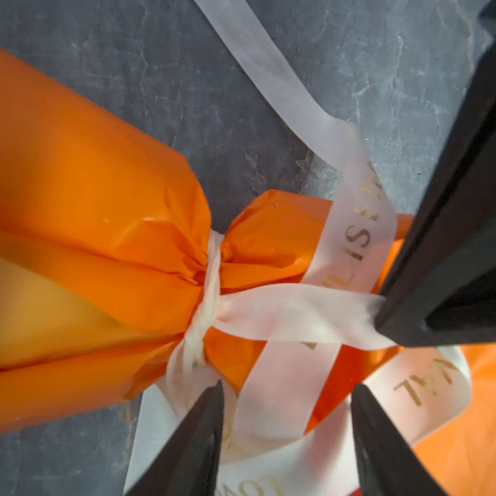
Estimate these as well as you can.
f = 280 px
Input: How far is it from the fingertips to the knot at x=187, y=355, in m? A rough figure will do. Just the number.
Output: 0.04
